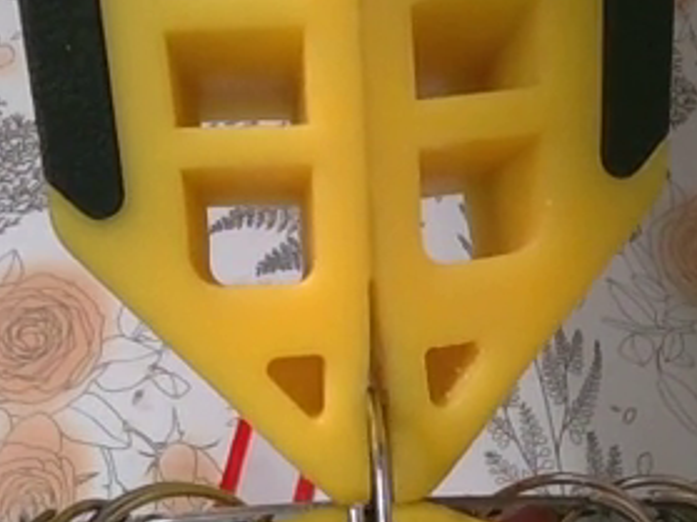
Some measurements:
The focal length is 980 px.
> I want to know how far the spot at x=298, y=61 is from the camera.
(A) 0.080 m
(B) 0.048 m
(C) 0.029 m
A
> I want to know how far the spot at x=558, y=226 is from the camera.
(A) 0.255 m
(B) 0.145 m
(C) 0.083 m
C
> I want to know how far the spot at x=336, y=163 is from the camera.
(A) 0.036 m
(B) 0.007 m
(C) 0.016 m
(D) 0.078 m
D
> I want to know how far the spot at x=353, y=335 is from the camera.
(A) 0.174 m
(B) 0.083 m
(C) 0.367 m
B
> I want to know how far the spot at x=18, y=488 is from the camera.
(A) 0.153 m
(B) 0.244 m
B
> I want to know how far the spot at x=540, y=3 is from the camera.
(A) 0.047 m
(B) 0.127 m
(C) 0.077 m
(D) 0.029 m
C
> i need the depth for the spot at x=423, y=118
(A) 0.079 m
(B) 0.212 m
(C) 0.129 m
A
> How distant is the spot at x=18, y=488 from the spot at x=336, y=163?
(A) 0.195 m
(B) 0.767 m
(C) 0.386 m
A
